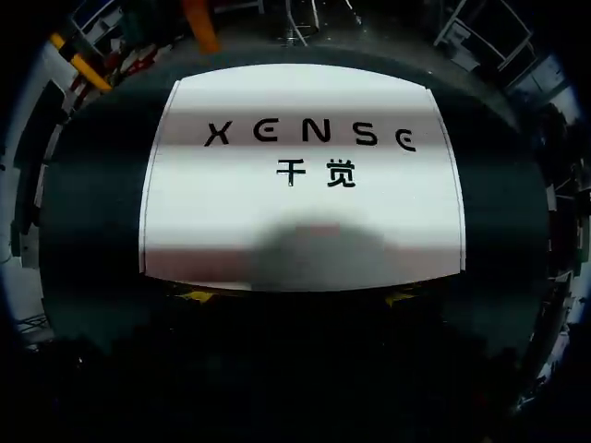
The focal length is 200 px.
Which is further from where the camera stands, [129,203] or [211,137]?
[129,203]

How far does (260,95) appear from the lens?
0.341 ft

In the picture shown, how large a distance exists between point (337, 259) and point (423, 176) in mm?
72

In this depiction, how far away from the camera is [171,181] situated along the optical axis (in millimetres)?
95

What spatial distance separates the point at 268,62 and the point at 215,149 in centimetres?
12.8

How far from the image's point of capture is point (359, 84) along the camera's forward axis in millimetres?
107

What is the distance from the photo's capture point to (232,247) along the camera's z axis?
0.089 m

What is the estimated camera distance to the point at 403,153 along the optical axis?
0.099m

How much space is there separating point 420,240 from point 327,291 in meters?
0.058

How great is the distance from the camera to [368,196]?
0.095 metres

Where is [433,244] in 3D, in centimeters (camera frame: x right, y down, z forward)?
(7.8, 1.6, 9.1)

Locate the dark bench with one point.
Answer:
[93, 212]

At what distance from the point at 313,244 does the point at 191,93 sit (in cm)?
13.3

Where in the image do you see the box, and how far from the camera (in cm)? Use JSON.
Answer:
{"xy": [305, 212], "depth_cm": 9.2}

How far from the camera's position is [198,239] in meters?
0.090

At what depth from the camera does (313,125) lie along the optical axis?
0.100 m

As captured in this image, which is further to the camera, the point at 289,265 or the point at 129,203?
the point at 129,203

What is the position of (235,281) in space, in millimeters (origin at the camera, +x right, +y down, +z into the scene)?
(-30, 31, 87)
